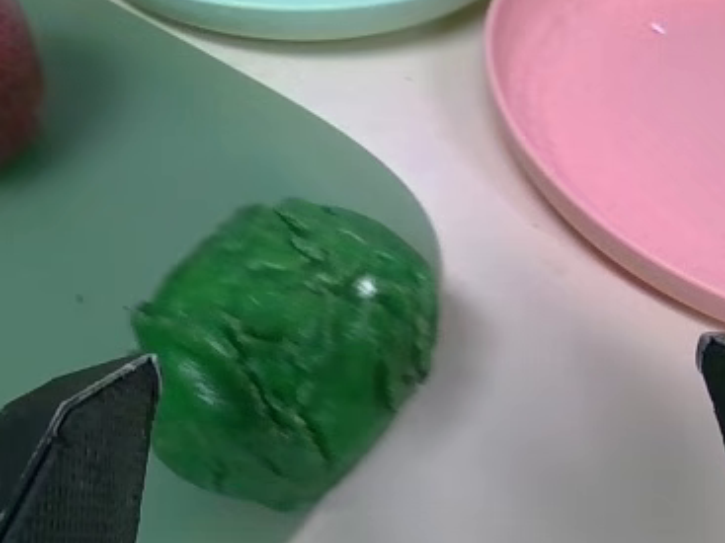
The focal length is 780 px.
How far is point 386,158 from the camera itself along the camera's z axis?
0.810 feet

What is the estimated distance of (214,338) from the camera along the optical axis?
134 mm

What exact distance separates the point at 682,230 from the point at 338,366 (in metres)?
0.131

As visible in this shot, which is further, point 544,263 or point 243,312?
point 544,263

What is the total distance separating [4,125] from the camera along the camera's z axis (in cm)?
20.0

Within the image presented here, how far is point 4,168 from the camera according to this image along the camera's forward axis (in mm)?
235

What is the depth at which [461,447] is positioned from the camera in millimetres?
182

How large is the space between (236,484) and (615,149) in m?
0.162

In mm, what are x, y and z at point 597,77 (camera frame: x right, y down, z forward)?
(78, -64, 263)

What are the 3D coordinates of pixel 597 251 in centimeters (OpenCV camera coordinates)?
(6.7, -0.5, 22.5)

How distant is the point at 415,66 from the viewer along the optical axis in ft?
0.903

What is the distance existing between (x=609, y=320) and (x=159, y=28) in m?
0.188

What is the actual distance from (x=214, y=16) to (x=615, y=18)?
14.1 centimetres

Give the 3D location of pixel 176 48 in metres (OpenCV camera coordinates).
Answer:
(-0.065, -0.078, 0.278)

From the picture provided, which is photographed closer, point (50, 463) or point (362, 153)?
point (50, 463)

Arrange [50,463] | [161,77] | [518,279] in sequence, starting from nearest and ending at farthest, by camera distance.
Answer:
[50,463]
[518,279]
[161,77]

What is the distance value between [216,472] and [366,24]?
17.5 cm

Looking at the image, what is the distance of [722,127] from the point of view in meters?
0.253

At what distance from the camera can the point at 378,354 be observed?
0.138 m

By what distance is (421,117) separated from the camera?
26.0 cm

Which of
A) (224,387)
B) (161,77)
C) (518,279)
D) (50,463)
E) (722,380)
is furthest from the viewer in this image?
(161,77)

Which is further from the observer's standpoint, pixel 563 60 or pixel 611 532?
pixel 563 60

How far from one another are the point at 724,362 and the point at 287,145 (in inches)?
6.86
